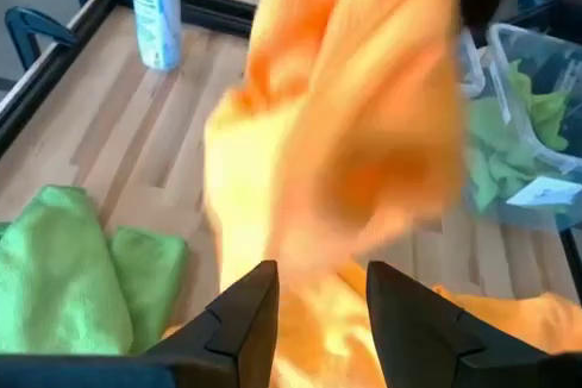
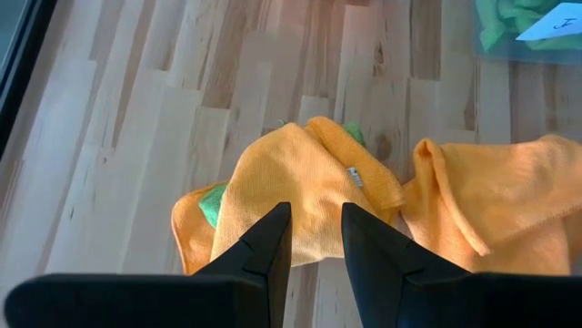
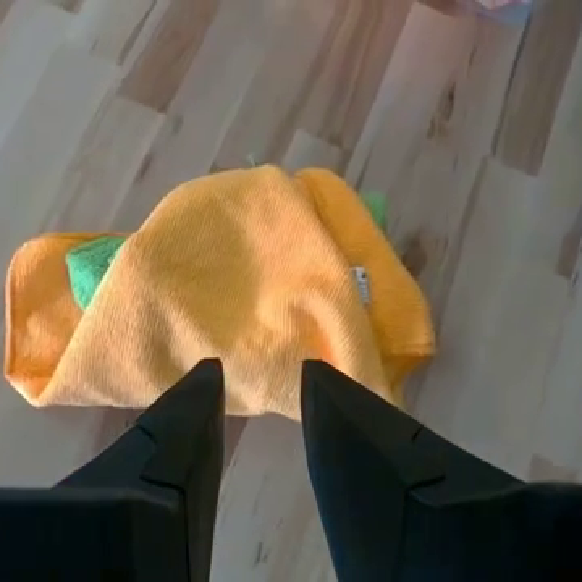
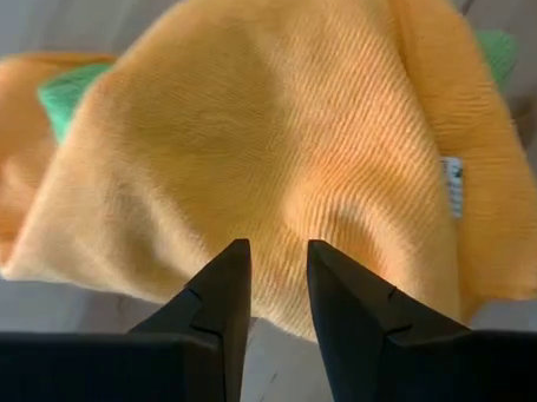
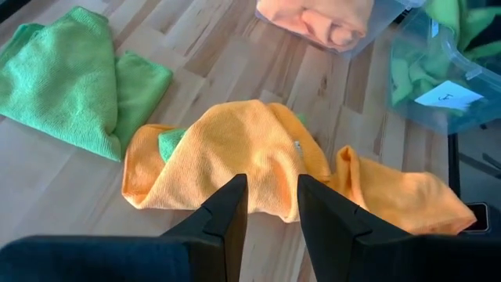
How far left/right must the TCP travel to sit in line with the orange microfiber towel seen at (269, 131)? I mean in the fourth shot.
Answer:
left by 0.2 cm
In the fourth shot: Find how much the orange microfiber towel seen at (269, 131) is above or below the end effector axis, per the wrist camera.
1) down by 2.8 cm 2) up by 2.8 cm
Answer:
2)
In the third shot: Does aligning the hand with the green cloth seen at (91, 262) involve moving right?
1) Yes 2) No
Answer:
2)
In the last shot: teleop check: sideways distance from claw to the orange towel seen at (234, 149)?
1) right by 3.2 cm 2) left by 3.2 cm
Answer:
2)
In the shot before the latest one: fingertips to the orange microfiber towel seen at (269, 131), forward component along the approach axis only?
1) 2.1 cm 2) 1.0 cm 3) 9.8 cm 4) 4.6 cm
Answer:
4)
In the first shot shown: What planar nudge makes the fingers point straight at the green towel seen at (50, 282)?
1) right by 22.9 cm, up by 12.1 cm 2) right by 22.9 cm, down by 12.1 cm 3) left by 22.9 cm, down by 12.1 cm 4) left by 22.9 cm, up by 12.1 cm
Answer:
3)
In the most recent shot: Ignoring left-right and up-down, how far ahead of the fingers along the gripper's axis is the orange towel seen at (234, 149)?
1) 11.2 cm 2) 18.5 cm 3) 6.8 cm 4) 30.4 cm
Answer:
2)
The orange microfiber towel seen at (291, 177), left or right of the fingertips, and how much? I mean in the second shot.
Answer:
left by 1.2 cm
